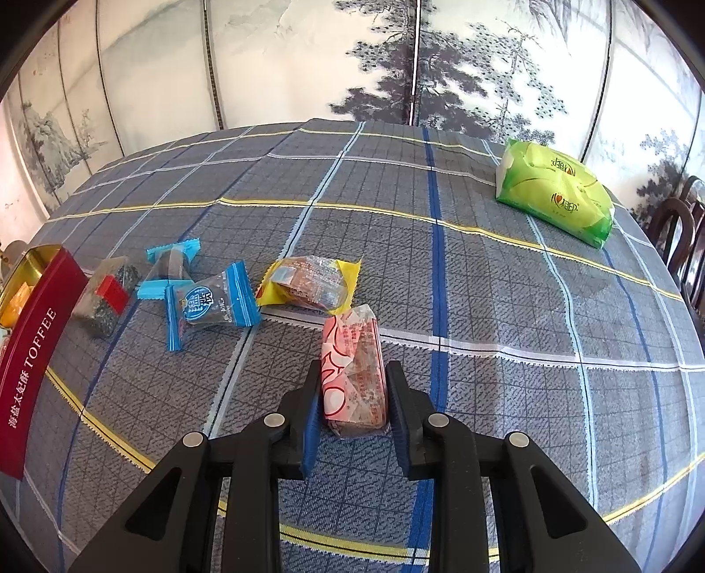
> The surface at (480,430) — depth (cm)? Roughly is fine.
11 cm.
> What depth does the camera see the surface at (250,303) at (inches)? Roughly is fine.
6 in.
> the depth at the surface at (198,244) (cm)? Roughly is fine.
18 cm.
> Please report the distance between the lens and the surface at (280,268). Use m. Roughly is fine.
0.14 m.
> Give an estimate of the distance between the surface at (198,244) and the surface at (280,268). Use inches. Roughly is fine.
4 in.
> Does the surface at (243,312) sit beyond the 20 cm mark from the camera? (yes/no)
No.
